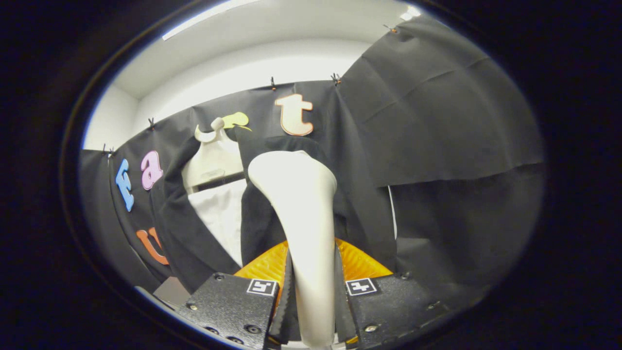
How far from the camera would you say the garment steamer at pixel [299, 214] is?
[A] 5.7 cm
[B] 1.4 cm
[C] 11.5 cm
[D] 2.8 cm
C
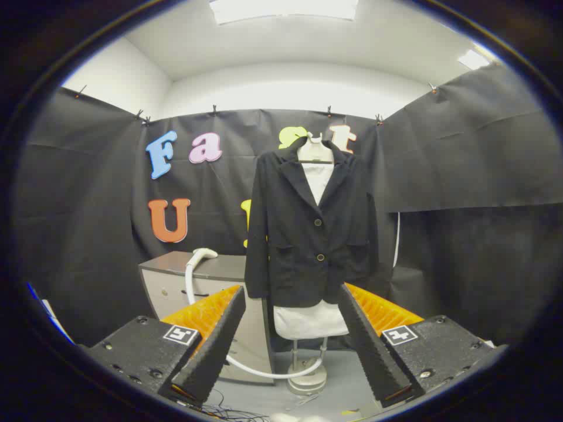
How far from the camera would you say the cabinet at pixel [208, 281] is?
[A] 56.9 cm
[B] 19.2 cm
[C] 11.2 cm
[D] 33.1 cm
A
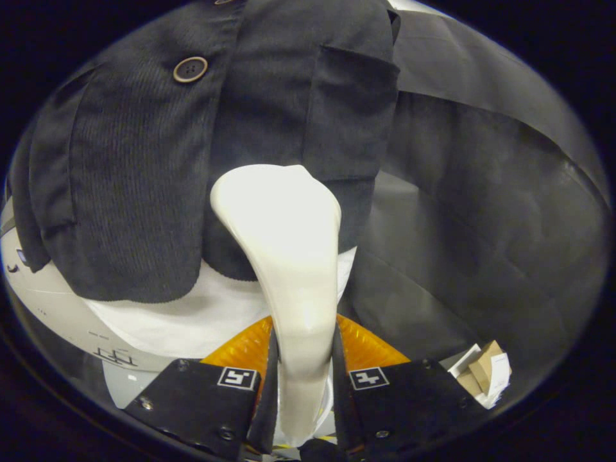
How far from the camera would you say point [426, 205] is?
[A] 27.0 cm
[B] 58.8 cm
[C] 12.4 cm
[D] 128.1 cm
B
